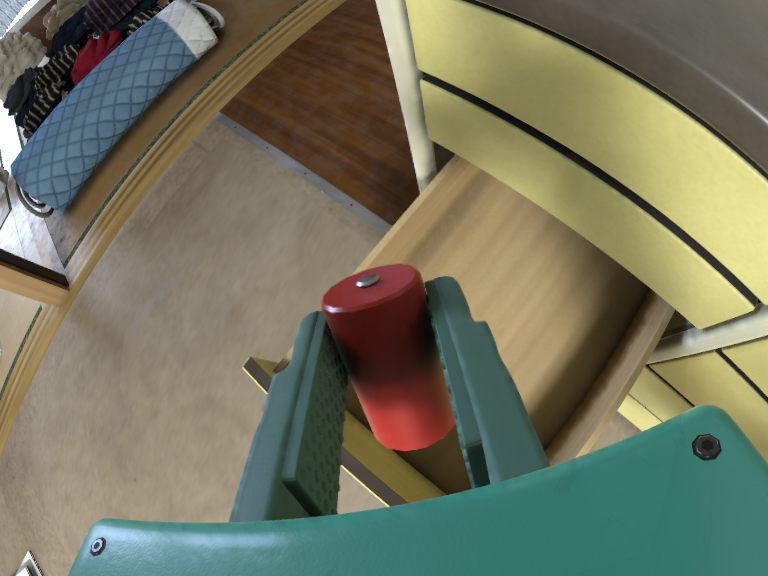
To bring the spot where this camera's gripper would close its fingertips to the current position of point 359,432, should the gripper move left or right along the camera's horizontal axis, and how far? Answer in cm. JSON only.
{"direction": "left", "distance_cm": 2.5}

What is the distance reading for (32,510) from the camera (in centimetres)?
88.7

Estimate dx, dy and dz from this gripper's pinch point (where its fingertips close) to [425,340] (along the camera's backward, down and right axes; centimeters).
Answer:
(2.8, 1.0, 1.3)

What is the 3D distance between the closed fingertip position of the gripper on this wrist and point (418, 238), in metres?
0.297

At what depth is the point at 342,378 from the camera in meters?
0.123

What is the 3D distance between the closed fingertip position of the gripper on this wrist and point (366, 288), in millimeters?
28

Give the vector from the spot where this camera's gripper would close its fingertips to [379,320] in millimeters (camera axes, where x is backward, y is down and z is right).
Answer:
(38, 3, -1)

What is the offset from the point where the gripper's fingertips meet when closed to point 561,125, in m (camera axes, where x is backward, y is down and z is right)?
(-0.069, -0.108, 0.112)

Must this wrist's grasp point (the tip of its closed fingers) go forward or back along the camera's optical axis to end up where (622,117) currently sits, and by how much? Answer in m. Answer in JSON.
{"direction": "forward", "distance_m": 0.025}

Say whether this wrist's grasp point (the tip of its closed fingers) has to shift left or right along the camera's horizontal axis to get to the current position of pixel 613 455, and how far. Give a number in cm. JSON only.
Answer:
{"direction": "right", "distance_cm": 2.9}

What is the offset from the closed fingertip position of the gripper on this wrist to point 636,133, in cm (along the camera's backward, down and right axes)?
(-2.6, -9.1, 13.9)

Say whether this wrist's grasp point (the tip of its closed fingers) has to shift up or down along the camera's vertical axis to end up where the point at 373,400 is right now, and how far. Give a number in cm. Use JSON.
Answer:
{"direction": "down", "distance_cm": 3.0}

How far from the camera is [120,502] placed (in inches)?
33.01

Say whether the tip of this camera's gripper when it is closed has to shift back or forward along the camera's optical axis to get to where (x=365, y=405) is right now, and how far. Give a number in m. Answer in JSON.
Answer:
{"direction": "back", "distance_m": 0.018}

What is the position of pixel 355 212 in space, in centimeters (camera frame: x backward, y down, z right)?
(-92.4, -18.1, -6.8)

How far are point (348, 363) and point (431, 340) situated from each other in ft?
0.089

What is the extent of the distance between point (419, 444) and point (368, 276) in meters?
0.060

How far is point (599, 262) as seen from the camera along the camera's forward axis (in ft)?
1.383

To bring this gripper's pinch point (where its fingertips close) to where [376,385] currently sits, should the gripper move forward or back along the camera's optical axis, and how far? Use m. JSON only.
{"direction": "back", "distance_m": 0.028}

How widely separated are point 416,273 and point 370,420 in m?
0.055
